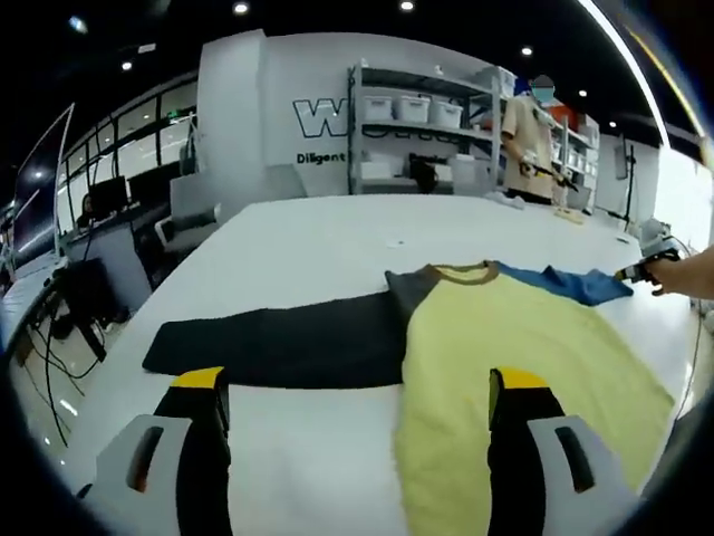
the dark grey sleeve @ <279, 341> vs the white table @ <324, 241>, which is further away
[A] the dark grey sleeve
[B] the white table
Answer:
B
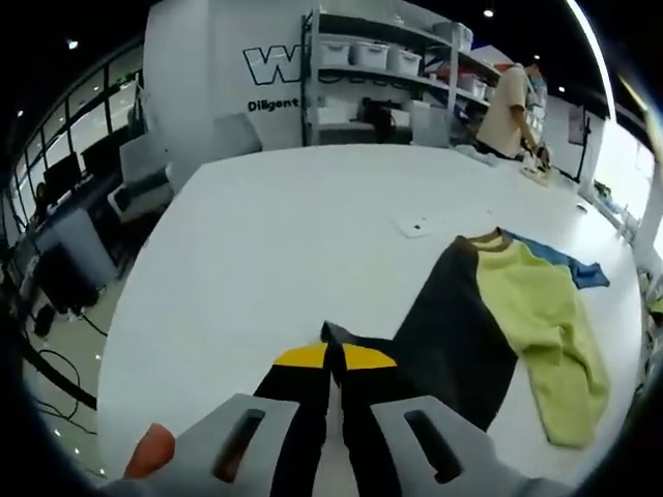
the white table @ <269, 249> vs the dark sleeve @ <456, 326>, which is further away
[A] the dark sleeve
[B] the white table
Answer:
B
